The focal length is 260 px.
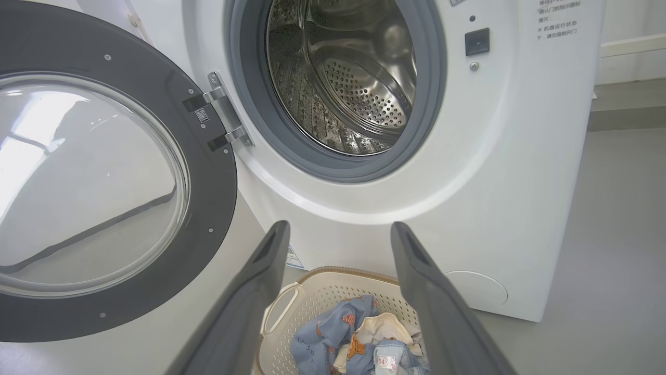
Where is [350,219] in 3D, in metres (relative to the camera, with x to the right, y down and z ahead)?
(0.035, 0.058, 0.446)

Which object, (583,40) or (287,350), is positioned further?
(287,350)

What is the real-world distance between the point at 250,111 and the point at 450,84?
11.99 inches

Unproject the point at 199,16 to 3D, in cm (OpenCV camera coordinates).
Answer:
(-18.8, -24.4, 36.2)

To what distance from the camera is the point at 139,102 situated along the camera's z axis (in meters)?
0.349

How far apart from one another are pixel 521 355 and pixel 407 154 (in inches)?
13.74

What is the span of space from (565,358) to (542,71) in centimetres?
40.2

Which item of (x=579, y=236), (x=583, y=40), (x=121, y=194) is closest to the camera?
(x=583, y=40)

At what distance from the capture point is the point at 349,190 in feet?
1.401

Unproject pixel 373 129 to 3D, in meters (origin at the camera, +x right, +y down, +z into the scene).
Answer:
(0.110, -0.146, 0.663)

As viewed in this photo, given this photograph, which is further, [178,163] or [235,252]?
[235,252]

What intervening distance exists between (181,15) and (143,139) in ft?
0.607

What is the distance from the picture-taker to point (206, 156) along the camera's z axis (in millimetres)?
422

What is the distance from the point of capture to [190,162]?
40.4 centimetres

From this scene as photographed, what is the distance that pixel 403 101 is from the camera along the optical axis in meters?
0.601

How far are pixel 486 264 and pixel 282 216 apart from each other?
1.225 feet

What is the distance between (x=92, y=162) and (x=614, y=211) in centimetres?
94.3

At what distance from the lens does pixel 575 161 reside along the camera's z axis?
230 mm

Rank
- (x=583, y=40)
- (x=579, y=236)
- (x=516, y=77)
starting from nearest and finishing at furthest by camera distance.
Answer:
1. (x=583, y=40)
2. (x=516, y=77)
3. (x=579, y=236)

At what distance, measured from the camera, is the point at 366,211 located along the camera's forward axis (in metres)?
0.433

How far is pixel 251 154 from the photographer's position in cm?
49.1

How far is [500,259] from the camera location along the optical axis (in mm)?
339

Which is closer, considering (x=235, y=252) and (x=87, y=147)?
(x=87, y=147)
